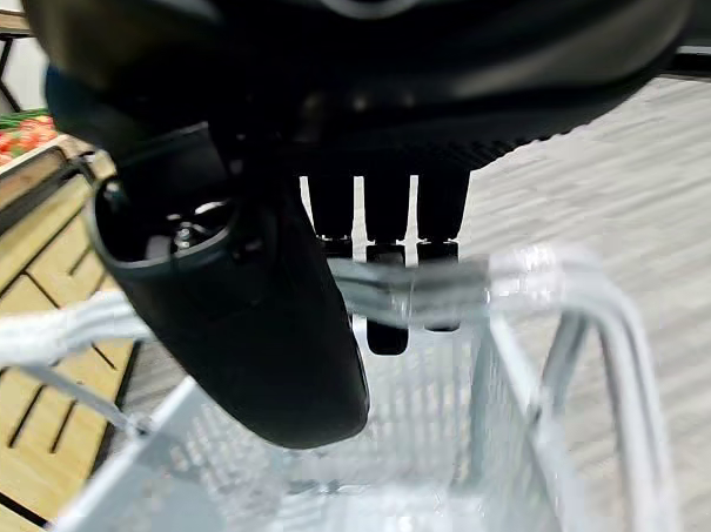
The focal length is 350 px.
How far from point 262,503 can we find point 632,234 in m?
1.285

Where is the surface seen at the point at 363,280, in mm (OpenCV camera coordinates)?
(2, 4, 88)

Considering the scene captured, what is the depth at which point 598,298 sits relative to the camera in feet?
0.284

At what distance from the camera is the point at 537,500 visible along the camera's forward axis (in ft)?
0.503

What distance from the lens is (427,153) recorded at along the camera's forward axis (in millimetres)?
66

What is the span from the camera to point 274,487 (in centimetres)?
35.3

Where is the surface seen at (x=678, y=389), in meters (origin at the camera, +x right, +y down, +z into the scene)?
(0.673, 0.258, 0.721)

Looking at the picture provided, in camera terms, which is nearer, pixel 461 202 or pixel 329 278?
pixel 329 278

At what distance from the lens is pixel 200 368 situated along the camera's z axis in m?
0.065

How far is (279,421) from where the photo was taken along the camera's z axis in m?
0.077

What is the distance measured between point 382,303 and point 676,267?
1.250 metres

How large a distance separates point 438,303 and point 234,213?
0.170 ft

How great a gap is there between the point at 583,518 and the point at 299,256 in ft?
0.493

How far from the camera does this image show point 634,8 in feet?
0.156

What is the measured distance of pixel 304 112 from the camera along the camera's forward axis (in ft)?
0.179

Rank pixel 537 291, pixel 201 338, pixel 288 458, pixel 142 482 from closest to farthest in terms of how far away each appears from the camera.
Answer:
pixel 201 338, pixel 537 291, pixel 142 482, pixel 288 458

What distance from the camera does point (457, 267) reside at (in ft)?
0.283

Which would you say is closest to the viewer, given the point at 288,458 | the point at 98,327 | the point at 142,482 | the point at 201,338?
the point at 201,338

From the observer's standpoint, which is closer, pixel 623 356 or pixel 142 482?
pixel 623 356

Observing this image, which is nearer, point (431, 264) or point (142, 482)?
point (431, 264)

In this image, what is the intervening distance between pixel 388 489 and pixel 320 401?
0.311 m

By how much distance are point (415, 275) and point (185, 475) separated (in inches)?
11.16

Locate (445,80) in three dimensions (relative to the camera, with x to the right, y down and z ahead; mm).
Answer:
(13, -26, 52)
